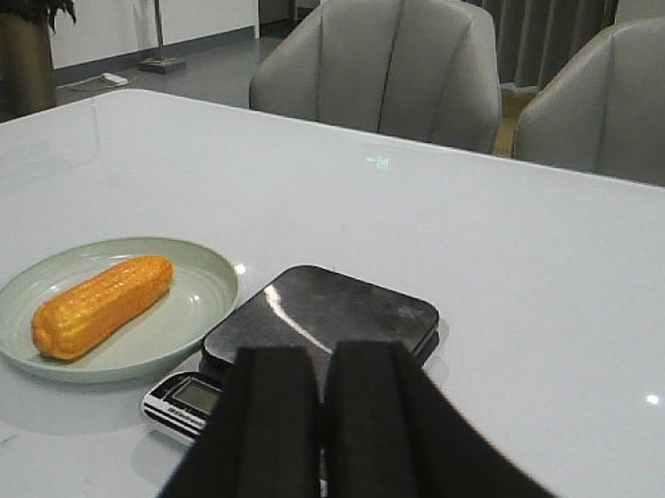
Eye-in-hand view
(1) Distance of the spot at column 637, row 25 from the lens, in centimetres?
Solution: 105.8
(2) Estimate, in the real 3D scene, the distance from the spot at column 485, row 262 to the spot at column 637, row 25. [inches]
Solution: 25.7
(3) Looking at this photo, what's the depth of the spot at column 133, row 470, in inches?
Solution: 15.9
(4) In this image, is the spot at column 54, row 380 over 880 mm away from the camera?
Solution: nope
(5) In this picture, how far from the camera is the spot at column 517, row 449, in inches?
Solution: 16.9
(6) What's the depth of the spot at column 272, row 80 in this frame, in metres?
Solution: 1.227
